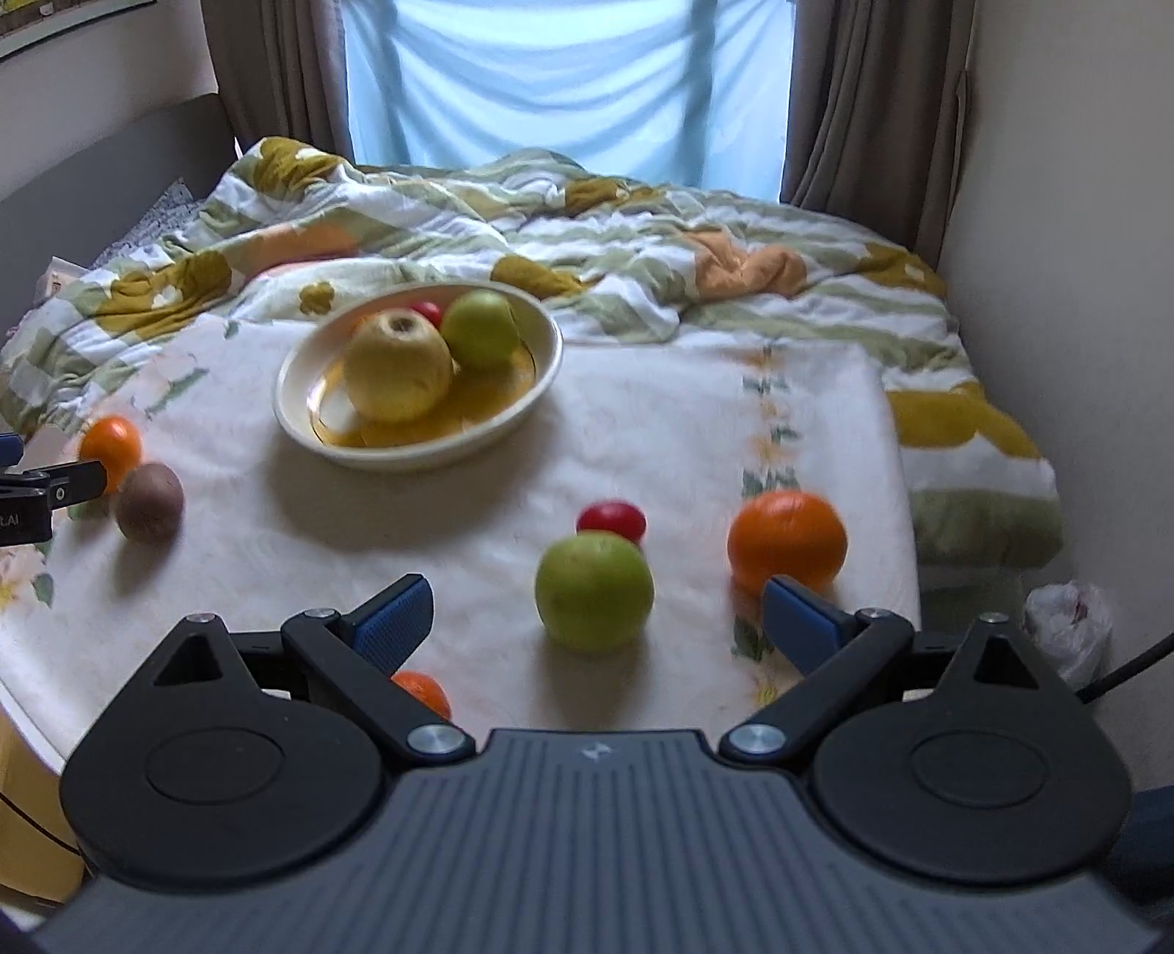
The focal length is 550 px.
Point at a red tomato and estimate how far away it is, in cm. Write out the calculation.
Location: (621, 518)
Edge pixels: (581, 512), (646, 525)
Span in pixels = √((646 − 581)² + (525 − 512)²) = 66 px
True span ≈ 3.2 cm
Depth = focal length × true span ÷ span in pixels = 550 × 3.2 ÷ 66 = 26.7 cm
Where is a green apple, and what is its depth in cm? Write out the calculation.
Location: (593, 584)
Edge pixels: (573, 536), (615, 648)
Span in pixels = √((615 − 573)² + (648 − 536)²) = 120 px
True span ≈ 5.0 cm
Depth = focal length × true span ÷ span in pixels = 550 × 5.0 ÷ 120 = 22.9 cm
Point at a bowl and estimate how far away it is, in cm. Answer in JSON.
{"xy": [303, 372], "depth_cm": 34.4}
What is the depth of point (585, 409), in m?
0.35
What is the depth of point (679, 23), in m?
1.08
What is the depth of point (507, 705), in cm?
21.4
